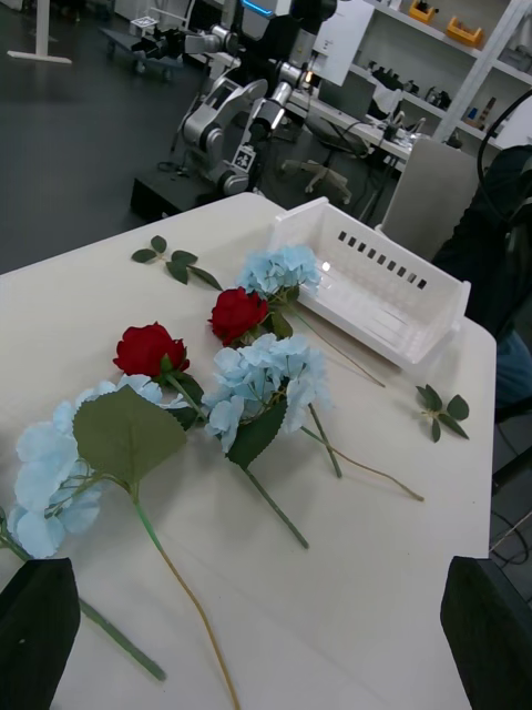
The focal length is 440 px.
### Distance from point (x=297, y=70) to point (x=408, y=595)?
A. 4.9ft
B. 7.0ft
C. 10.1ft
D. 14.5ft
B

### Distance from point (x=278, y=82) to point (x=413, y=336)?
A. 3.4ft
B. 2.0ft
C. 9.1ft
D. 5.5ft
D

### Distance from point (x=100, y=100) to point (x=171, y=523)?
A. 13.4ft
B. 21.3ft
A

